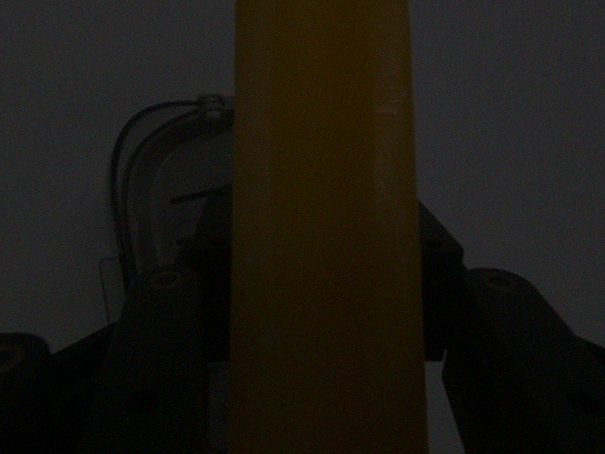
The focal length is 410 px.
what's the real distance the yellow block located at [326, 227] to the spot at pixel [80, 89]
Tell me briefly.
Looks like 16.6 centimeters.
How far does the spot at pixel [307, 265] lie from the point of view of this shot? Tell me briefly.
7.3 centimeters from the camera.
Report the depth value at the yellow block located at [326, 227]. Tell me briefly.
That's 7.4 centimeters.
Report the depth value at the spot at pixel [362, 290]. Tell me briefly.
About 7.3 centimeters from the camera.
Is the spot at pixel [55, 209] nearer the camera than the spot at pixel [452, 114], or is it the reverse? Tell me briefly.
That would be the spot at pixel [55, 209].
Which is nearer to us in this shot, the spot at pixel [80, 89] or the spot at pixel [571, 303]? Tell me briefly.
The spot at pixel [80, 89] is nearer.
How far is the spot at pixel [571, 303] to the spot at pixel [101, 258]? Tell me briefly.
approx 23.6 centimeters
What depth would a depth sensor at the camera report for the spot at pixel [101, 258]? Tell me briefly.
Estimated at 17.3 centimeters.
